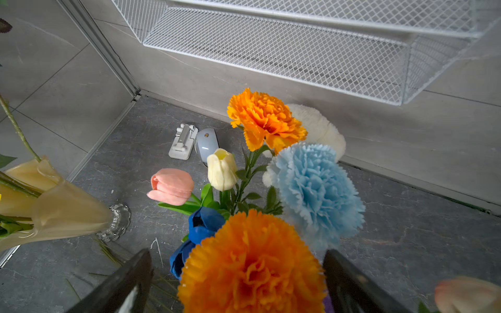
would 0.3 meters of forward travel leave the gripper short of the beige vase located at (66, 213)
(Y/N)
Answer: N
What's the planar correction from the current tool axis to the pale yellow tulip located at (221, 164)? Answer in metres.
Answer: left by 0.02 meters and up by 0.01 meters
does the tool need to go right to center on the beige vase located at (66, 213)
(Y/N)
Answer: N
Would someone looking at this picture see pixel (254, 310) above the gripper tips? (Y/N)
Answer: N
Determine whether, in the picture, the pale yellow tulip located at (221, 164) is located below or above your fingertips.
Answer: above
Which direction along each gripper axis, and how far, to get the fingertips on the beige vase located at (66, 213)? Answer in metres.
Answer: left by 0.31 meters, down by 0.14 meters and forward by 0.17 meters
